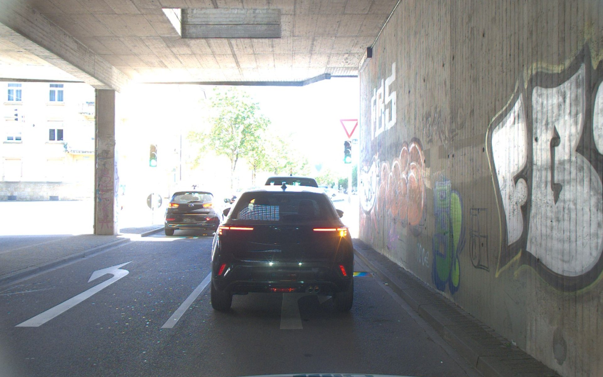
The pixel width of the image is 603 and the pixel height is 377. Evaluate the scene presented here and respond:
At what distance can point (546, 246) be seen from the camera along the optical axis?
4.35 metres

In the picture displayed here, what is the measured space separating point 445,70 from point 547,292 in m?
3.65

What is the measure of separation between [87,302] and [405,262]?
5.46 meters

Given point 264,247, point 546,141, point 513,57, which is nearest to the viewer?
point 546,141

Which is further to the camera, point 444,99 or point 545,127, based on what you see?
point 444,99

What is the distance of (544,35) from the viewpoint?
4418mm

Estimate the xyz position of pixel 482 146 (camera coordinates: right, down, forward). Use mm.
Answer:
(1986, -413, 5712)

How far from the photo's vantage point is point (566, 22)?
407 centimetres

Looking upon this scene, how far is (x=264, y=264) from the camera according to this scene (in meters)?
5.78

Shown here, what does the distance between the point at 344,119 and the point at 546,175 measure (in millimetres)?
14858

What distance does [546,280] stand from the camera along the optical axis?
4348mm

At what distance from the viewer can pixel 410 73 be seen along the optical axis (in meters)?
9.04

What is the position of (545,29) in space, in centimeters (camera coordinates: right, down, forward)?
(207, -129, 439)

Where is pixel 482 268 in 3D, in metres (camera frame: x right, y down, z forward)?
(1.96, 0.88, 5.65)

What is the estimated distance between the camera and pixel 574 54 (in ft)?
12.9

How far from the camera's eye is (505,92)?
515 centimetres

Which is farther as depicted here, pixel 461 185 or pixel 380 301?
pixel 380 301

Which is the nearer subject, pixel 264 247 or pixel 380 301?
pixel 264 247

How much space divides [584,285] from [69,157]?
158 feet

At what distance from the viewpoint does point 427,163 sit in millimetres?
7930

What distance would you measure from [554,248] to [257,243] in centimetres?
306

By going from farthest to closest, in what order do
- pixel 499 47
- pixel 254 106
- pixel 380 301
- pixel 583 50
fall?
pixel 254 106, pixel 380 301, pixel 499 47, pixel 583 50

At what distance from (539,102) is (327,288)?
2.93 metres
